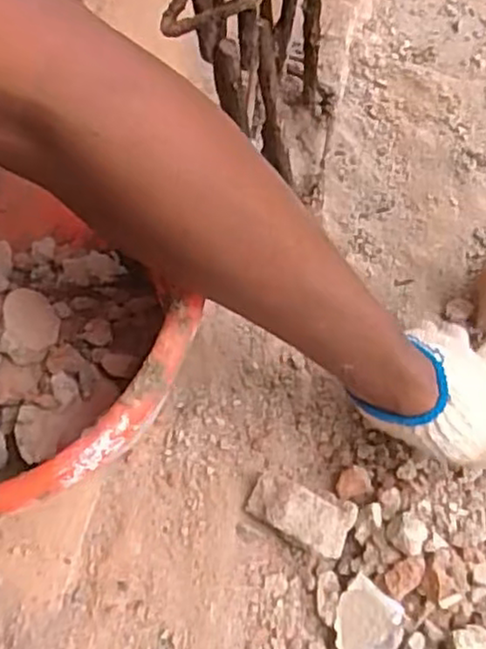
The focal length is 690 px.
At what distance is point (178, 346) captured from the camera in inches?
14.08

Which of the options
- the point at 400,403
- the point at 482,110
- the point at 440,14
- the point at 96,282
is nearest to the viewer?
the point at 400,403

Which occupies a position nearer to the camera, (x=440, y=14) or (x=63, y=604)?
(x=63, y=604)

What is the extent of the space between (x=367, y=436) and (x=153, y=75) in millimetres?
349

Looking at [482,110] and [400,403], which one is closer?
[400,403]

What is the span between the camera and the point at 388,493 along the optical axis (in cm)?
47.2

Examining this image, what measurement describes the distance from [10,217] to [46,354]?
10.0 centimetres

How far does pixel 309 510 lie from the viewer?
18.09 inches

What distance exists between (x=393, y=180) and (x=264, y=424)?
0.264 metres

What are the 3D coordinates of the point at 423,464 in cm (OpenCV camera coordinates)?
(12.9, 9.7, 48.7)

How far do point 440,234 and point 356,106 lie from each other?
14.9cm

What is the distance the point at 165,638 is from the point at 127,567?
0.049 meters

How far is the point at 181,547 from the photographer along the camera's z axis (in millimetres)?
472

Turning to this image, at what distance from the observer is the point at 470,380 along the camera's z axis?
43.4 centimetres

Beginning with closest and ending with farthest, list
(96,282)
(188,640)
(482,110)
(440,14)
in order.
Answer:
1. (188,640)
2. (96,282)
3. (482,110)
4. (440,14)

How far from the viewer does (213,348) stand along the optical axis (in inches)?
20.26

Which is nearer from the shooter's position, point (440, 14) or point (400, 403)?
point (400, 403)

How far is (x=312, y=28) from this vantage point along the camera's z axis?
1.636ft

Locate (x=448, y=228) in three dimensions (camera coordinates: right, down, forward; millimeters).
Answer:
(188, -89, 609)

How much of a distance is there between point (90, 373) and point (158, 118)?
0.263m

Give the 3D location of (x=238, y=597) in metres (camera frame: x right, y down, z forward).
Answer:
(0.000, 0.172, 0.462)

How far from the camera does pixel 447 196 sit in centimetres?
61.8

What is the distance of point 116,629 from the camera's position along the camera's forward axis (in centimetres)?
45.8
